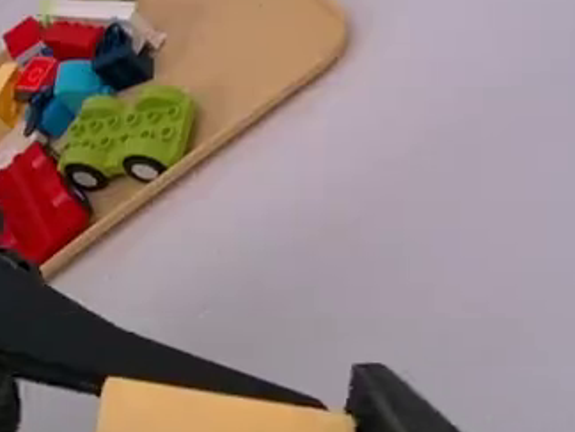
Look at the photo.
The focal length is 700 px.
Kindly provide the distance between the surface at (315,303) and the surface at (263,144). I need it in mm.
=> I get 113 millimetres.
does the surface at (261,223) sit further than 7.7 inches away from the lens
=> Yes.
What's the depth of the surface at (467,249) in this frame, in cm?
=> 34.0 centimetres.
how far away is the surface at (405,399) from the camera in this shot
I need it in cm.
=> That's 8.4 centimetres.
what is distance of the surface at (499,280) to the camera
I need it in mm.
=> Somewhere near 327 millimetres.
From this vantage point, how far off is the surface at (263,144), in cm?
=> It's roughly 42.4 centimetres from the lens.
